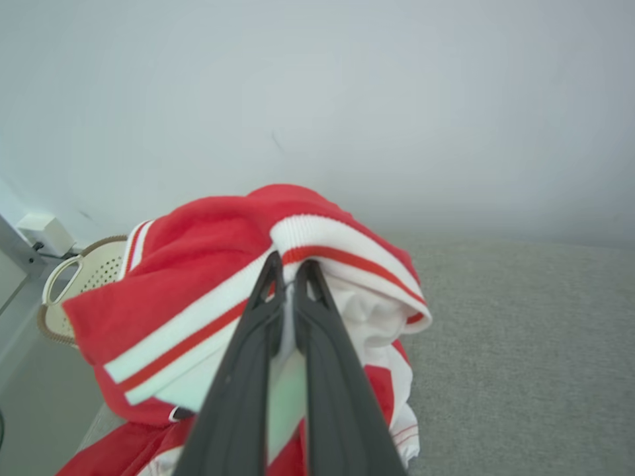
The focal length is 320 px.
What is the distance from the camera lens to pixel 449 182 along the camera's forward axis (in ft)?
1.257

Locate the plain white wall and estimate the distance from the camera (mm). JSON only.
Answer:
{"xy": [324, 99], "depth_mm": 331}

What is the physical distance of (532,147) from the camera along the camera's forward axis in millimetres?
349

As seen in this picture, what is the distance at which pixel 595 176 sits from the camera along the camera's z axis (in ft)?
1.194

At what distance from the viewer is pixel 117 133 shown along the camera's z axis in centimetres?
37.1

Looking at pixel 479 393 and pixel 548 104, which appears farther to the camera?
pixel 548 104

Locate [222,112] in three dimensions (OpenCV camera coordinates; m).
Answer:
(-0.105, -0.139, 0.346)

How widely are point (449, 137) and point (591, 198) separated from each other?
18.7cm

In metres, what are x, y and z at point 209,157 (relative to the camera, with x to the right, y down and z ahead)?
(-0.133, -0.100, 0.383)

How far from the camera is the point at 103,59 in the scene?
315mm

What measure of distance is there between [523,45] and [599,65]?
0.072 metres

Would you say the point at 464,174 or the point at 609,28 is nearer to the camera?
the point at 609,28

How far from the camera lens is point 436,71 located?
308mm

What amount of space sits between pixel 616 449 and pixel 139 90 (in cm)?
47.3

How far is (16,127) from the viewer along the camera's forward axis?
370 mm

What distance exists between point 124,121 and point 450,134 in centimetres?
36.9

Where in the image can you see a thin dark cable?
[0,422]

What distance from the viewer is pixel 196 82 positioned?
1.073 feet

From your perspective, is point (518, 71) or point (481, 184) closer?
point (518, 71)
